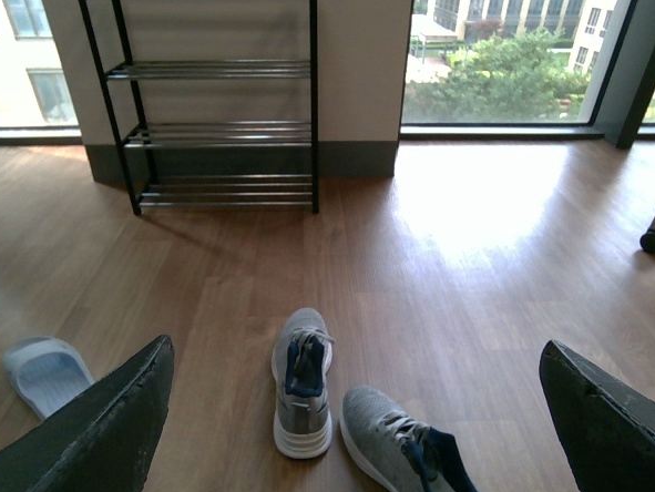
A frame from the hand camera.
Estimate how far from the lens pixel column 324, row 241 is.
About 108 cm
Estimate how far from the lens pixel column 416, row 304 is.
About 89 cm
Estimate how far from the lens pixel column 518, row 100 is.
About 176 cm
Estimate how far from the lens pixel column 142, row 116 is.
About 126 cm
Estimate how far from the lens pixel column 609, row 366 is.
About 76 cm
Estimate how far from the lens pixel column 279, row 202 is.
About 126 cm
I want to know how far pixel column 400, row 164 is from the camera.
About 150 cm
